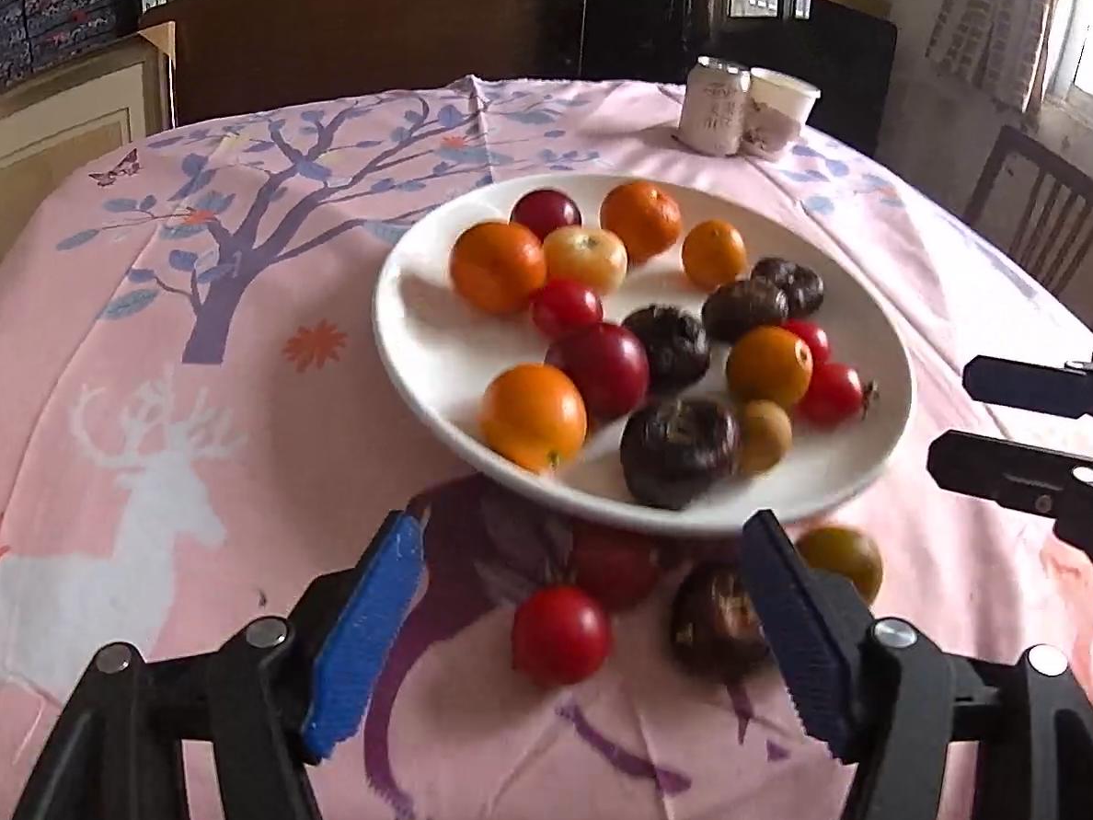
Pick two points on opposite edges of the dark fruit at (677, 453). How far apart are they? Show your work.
Actual span: about 4.1 cm
Edges: (620, 453), (737, 453)
Span in the image = 737 - 620 = 117 px
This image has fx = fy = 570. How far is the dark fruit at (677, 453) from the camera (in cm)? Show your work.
Distance = focal length * actual span / span in the image = 570 * 4.1 / 117 = 20.0 cm
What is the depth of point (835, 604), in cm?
8.1
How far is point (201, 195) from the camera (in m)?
0.362
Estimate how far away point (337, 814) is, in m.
0.115
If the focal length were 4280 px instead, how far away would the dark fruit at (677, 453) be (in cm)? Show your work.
Distance = focal length * actual span / span in the image = 4280 * 4.1 / 117 = 150.0 cm
